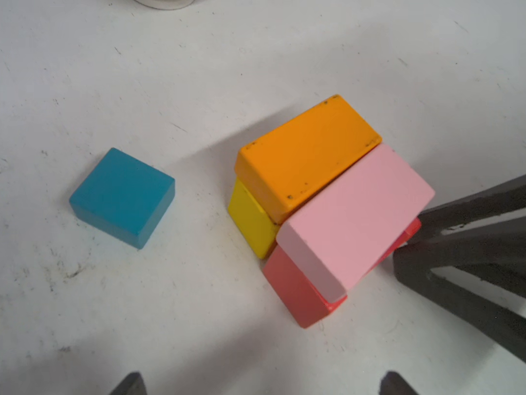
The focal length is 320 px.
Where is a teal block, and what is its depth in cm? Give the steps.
Pixel: (122, 195)
Opposite edges: (104, 231), (140, 161)
Size in the image = sqrt((140 - 104)^2 + (231 - 161)^2) = 79 px
Real size ≈ 3.1 cm
Distance = focal length * real size / size in the image = 320 * 3.1 / 79 = 12.6 cm
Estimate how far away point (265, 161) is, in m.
0.12
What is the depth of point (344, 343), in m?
0.14
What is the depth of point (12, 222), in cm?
13.1
